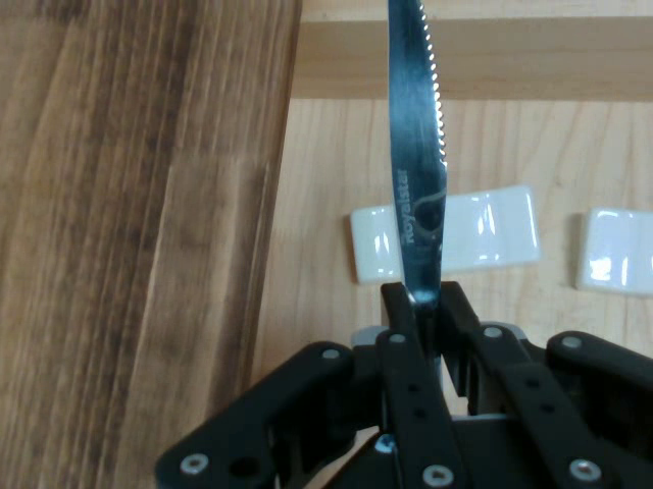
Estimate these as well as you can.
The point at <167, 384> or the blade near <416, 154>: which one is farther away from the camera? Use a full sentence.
Seen from the camera, of the point at <167, 384> and the blade near <416, 154> the further one is the point at <167, 384>.

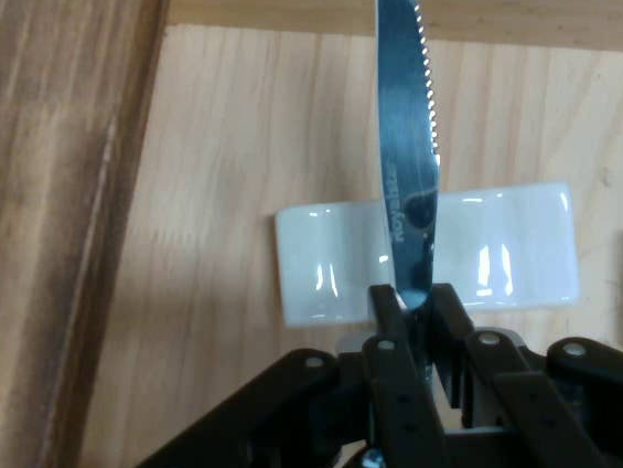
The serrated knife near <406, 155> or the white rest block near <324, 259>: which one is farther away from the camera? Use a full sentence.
Seen from the camera, of the serrated knife near <406, 155> and the white rest block near <324, 259> the further one is the white rest block.

